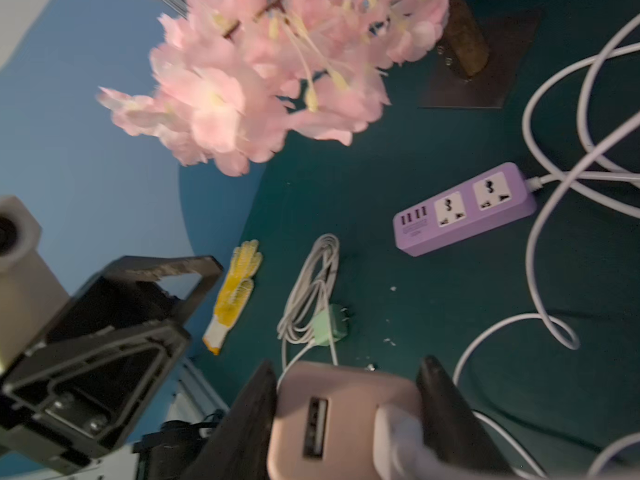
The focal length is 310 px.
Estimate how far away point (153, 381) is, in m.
0.182
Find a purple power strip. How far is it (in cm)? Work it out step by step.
Location: (487, 202)
Opposite edges: (396, 243), (525, 185)
Apparent span = sqrt((525 - 396)^2 + (243 - 185)^2) = 141 px
True span: about 15.9 cm
Depth = focal length * true span / apparent span = 310 * 15.9 / 141 = 35.0 cm
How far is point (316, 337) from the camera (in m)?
0.454
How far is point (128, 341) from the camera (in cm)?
16.9
